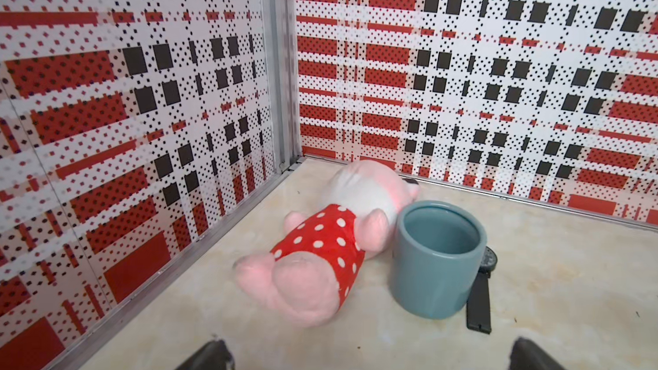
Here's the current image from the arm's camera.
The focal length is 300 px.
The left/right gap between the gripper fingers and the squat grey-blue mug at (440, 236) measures 7.2 centimeters to the right.
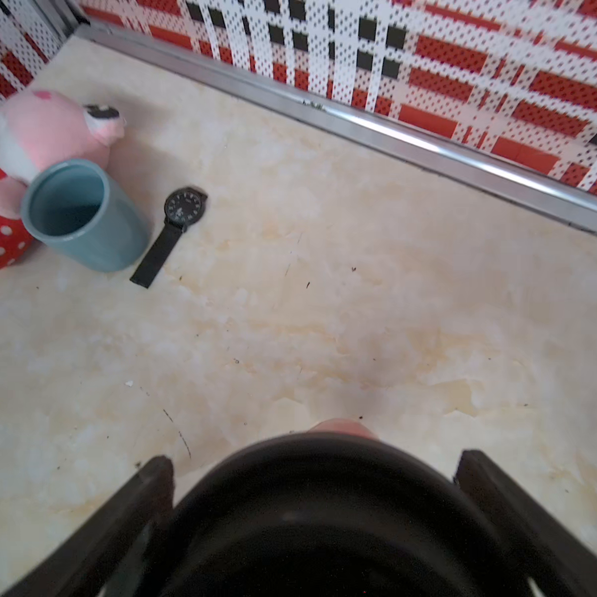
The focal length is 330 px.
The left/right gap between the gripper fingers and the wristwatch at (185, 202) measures 13.8 centimeters to the left.
